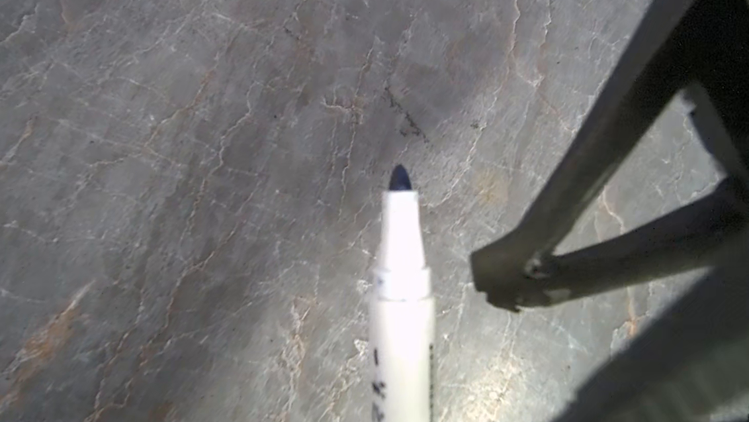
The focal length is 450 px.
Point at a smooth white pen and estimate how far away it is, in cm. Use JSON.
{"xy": [400, 326], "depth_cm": 8.8}
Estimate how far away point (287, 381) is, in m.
0.189
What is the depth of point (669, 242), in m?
0.112
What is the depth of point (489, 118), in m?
0.251
